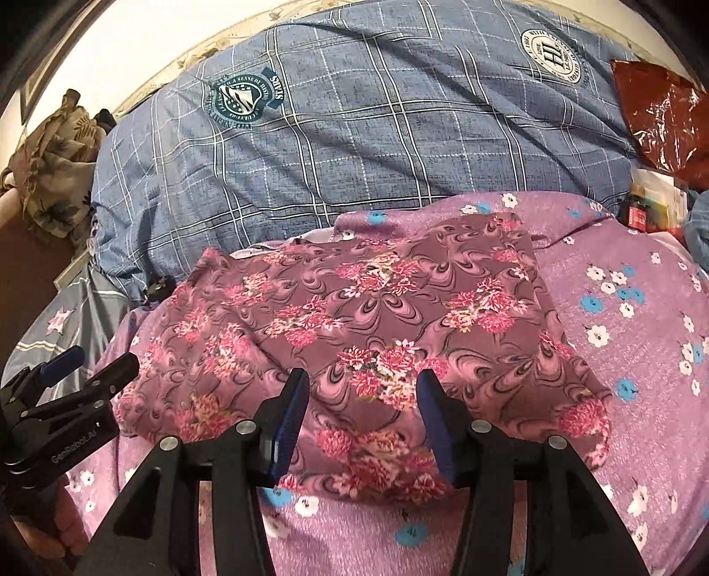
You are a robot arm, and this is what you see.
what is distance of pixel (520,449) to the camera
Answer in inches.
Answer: 2.5 in
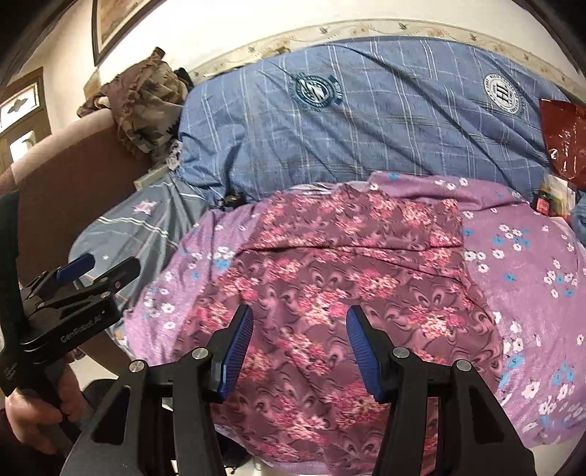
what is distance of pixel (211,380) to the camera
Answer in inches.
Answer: 2.6 in
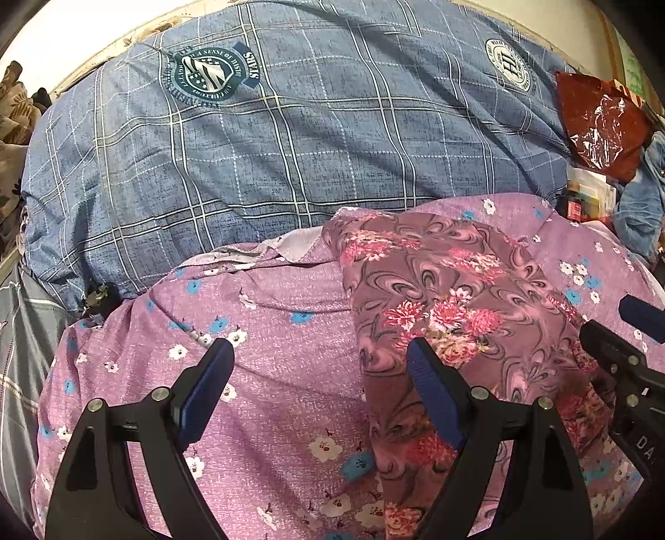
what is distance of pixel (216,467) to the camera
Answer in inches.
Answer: 4.8 in
